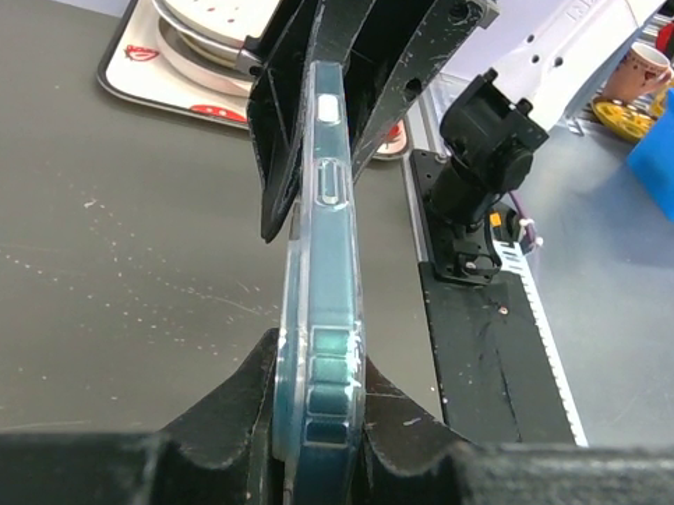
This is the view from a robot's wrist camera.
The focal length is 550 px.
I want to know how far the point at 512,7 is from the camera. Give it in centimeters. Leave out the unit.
77.9
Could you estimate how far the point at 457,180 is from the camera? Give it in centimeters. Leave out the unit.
55.2
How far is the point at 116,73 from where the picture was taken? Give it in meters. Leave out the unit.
0.581
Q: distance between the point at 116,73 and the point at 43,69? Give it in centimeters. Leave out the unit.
7.3
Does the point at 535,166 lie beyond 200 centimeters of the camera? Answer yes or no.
No
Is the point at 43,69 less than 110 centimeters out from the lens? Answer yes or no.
Yes
